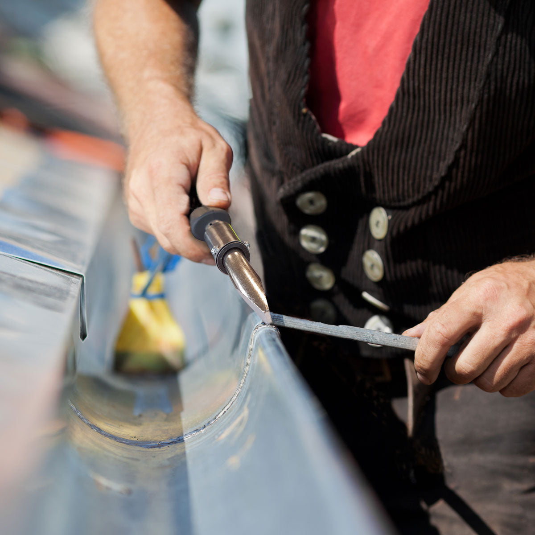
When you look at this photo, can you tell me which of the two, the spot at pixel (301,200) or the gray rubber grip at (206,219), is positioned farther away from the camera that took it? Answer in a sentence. Of the spot at pixel (301,200) and the gray rubber grip at (206,219), the one with the larger depth is the spot at pixel (301,200).
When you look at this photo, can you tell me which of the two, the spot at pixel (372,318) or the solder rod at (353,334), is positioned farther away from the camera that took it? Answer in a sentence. Of the spot at pixel (372,318) and the solder rod at (353,334), the one with the larger depth is the spot at pixel (372,318).
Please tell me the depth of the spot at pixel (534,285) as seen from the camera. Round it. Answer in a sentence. Along the camera's viewing axis, the spot at pixel (534,285) is 21 in out.
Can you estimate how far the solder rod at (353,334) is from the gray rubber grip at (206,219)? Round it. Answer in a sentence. The gray rubber grip at (206,219) and the solder rod at (353,334) sit about 6 in from each other.
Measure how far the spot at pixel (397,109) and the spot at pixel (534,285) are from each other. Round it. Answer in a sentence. Between the spot at pixel (397,109) and the spot at pixel (534,285), the distance is 7 in.
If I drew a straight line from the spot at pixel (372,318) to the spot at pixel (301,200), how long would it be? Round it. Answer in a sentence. The real-world distance between the spot at pixel (372,318) and the spot at pixel (301,200) is approximately 6 in.
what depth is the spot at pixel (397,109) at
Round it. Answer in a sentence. The spot at pixel (397,109) has a depth from the camera of 23 in.
